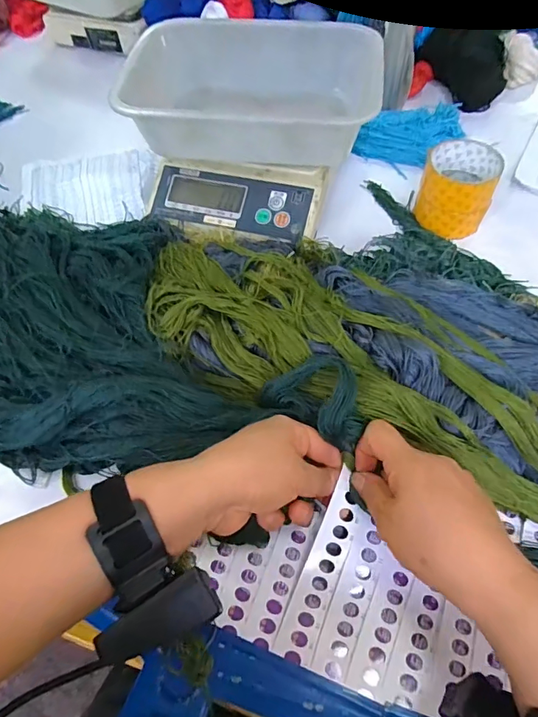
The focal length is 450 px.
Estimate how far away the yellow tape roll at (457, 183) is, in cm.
53.7
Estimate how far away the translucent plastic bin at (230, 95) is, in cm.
52.9
